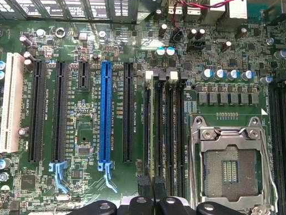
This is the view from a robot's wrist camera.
How far back from the lens is the open silver processor socket at pixel <230, 168>? Measure in centimeters.
20.7 centimeters
what depth is the surface at <8, 56> at
Measure in centimeters.
18.9 centimeters
how far apart the open silver processor socket at pixel <230, 168> and the surface at <269, 21>
Measure in centimeters.
15.5 centimeters
